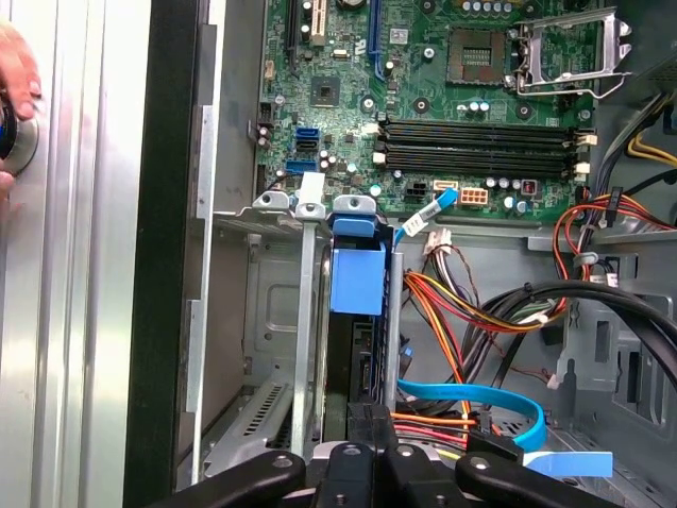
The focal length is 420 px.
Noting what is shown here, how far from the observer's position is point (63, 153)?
34.1 cm

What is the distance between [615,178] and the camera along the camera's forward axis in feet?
1.02

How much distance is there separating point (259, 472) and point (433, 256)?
231 millimetres

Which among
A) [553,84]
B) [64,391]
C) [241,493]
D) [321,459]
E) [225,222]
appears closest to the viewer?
[241,493]

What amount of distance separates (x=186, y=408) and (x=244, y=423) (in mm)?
79

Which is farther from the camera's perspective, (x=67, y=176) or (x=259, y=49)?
(x=67, y=176)

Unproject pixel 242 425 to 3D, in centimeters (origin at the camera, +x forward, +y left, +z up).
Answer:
(23.0, 5.3, -9.5)

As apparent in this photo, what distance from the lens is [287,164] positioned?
310mm

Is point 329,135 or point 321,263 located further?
point 329,135

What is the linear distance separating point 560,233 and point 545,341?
0.08 metres

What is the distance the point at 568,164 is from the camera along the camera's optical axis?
0.964 feet

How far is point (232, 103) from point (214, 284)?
0.11 m

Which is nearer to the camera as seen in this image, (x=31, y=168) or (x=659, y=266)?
(x=659, y=266)

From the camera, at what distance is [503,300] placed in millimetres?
270

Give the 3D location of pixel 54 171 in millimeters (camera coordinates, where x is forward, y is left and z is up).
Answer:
(342, 232, 67)

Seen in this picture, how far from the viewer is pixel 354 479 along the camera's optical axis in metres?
0.10

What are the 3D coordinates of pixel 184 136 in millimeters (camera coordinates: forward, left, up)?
(159, 58, 44)

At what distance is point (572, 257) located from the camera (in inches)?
11.73

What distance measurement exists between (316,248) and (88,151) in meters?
0.27

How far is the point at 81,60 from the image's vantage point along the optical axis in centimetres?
34.1

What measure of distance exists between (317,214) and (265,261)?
0.17 meters

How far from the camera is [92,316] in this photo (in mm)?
339

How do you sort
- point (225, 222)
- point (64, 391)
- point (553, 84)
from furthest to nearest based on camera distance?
point (64, 391) > point (553, 84) > point (225, 222)
